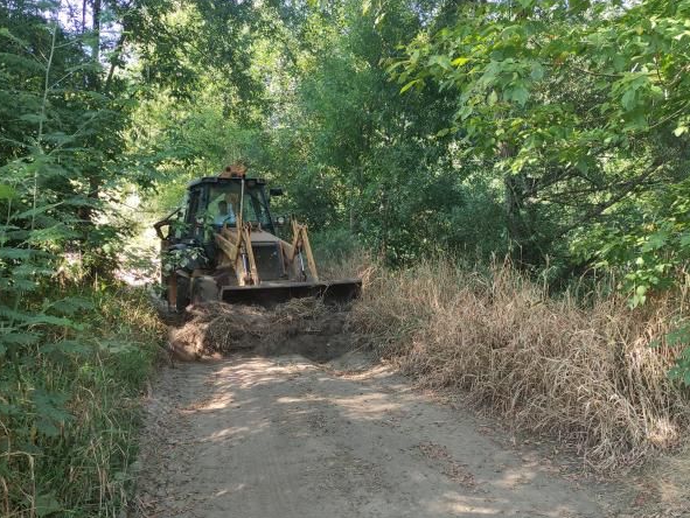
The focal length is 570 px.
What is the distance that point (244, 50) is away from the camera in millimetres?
11539

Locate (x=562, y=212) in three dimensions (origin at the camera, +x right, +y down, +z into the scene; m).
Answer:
(3.90, -0.83, 10.42)

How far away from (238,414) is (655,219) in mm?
4450

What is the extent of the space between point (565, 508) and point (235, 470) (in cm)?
244

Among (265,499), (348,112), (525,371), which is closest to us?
(265,499)

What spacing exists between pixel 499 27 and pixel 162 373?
5.24m

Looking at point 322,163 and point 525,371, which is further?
point 322,163

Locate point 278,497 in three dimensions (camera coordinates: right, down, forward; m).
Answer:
(-0.48, 1.70, 4.04)

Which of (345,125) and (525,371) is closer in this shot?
(525,371)

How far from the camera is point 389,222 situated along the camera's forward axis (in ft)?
39.8

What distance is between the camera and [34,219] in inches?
133

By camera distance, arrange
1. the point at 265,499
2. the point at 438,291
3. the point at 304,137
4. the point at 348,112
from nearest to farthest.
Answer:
the point at 265,499 < the point at 438,291 < the point at 348,112 < the point at 304,137

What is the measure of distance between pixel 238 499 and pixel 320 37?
537 inches

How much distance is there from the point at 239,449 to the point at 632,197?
7421mm

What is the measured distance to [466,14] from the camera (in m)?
5.43

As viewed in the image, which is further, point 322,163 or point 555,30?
point 322,163

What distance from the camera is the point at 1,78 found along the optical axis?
18.1 feet

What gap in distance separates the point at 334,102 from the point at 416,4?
8.29 ft

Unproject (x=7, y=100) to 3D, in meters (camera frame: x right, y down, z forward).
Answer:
(-3.17, -1.49, 5.28)

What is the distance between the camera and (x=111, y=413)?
4.56 m

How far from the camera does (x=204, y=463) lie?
4582 mm

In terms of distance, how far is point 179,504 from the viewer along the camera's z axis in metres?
3.95

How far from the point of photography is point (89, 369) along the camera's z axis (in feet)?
16.3
